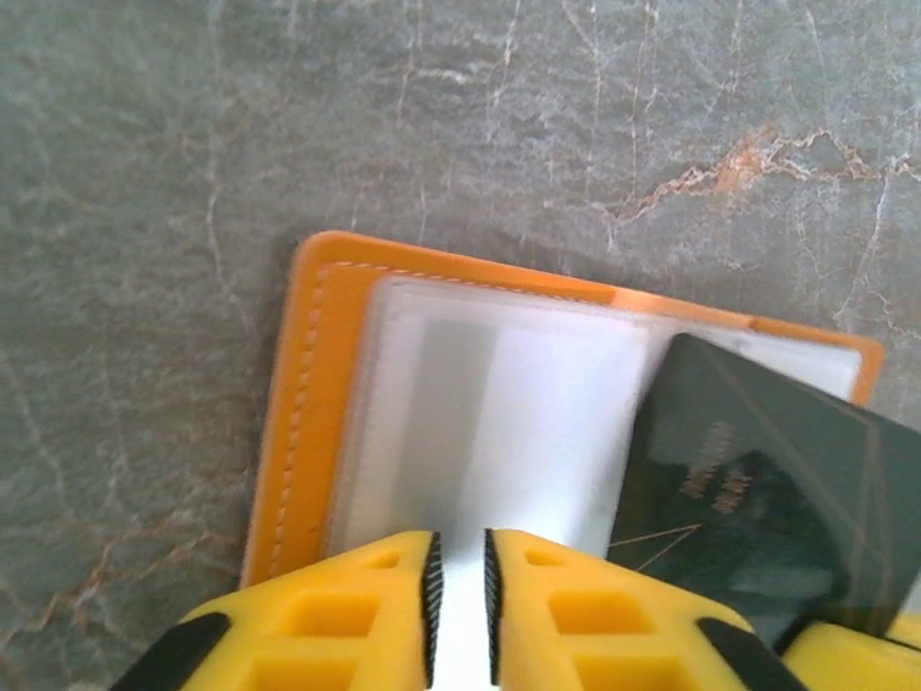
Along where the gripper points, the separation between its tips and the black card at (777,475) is 1.1 cm.
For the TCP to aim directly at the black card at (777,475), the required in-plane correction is 5.6 cm right and 0.8 cm up.
